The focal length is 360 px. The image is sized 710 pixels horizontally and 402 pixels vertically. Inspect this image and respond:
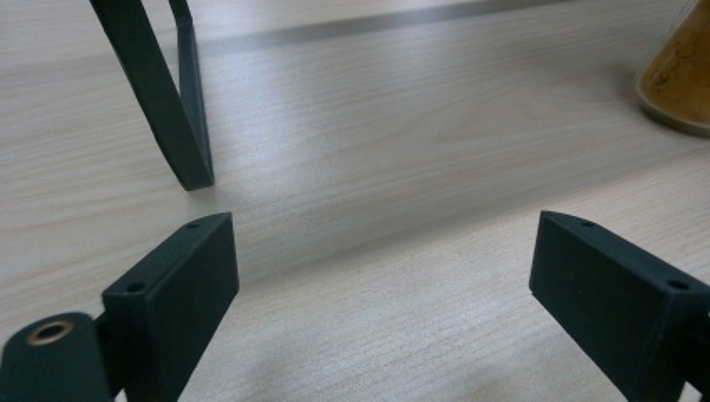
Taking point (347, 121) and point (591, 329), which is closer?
point (591, 329)

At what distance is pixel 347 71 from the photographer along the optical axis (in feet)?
1.006

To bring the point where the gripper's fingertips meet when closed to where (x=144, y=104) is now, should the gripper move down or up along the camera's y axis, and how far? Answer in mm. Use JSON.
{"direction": "up", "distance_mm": 50}

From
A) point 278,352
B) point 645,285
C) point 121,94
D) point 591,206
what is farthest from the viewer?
point 121,94

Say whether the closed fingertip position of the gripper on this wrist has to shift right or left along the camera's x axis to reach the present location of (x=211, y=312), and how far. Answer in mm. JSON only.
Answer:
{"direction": "left", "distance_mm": 42}

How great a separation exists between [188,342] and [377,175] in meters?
0.160

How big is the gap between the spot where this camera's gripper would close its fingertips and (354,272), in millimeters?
66

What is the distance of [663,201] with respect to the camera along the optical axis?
205mm

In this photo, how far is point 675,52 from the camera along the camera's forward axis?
23.0 cm

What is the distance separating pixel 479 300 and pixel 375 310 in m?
0.047

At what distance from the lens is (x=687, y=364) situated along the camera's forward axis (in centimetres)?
6.6

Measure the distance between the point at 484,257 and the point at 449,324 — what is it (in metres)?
0.042

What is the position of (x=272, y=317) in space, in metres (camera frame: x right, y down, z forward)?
(-0.036, 0.050, 0.157)

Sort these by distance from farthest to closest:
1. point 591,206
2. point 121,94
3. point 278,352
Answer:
1. point 121,94
2. point 591,206
3. point 278,352

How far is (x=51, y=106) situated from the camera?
10.52 inches

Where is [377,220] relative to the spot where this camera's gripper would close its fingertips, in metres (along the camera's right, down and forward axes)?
(0.002, 0.003, 0.082)

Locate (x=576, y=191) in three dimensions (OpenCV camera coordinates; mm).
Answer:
(129, -6, 211)

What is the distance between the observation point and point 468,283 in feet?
0.557

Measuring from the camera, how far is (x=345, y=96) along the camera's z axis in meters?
0.279

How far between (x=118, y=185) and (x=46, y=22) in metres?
0.293

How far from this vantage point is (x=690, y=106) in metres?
0.235

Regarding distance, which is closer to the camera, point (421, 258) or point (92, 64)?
point (421, 258)

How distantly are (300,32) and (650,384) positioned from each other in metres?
0.373

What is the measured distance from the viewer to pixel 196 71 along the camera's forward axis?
0.944 feet

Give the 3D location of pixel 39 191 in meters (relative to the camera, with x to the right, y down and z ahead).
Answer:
(-0.182, -0.006, 0.207)

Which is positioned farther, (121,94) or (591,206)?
(121,94)

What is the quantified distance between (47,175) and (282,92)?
159 millimetres
